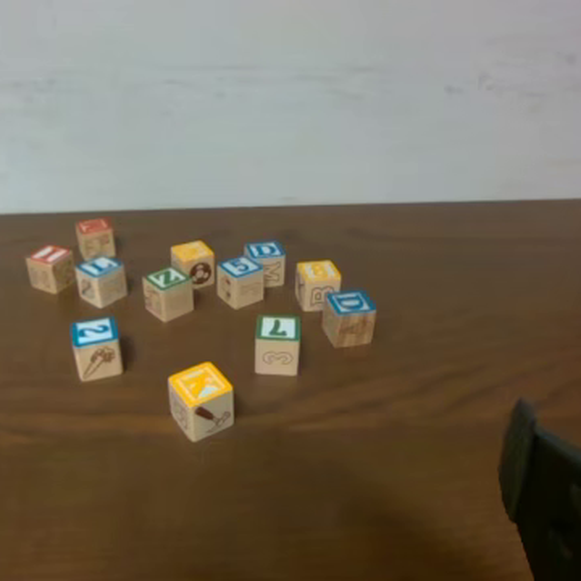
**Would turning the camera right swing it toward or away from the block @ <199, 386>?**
away from

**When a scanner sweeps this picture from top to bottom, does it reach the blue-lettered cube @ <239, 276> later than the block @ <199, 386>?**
no

